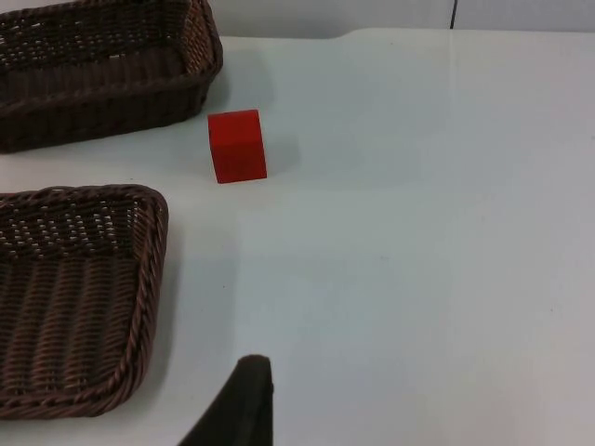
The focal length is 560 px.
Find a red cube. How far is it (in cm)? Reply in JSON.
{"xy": [234, 132], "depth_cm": 53.3}
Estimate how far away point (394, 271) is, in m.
0.48
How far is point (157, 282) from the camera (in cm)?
41.3
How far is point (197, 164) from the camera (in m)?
0.58
